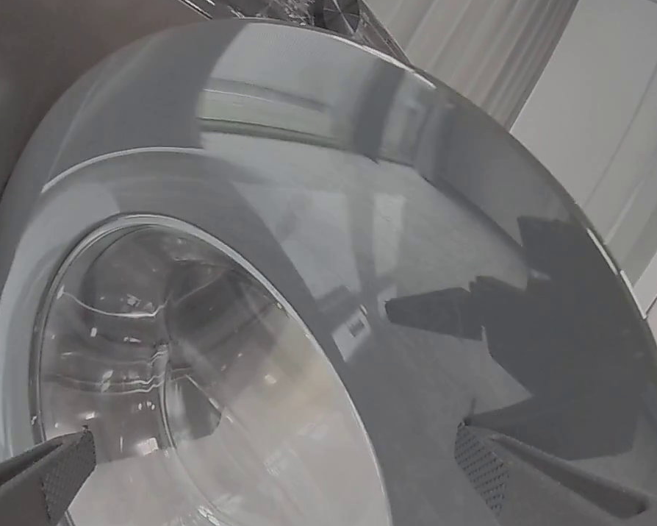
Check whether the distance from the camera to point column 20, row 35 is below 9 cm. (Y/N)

N

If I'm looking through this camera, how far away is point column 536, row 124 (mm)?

In camera coordinates, point column 536, row 124 has a depth of 2415 mm.

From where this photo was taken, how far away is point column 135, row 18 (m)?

The distance between the lens and point column 135, row 18 is 0.235 m.

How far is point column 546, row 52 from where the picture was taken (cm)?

From the viewpoint of this photo, point column 546, row 52 is 223.9 cm away.

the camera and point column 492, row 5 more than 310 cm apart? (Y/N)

N

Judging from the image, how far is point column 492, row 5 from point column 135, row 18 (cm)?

The real-world distance between point column 492, row 5 and point column 135, row 18 is approximately 182.4 cm.

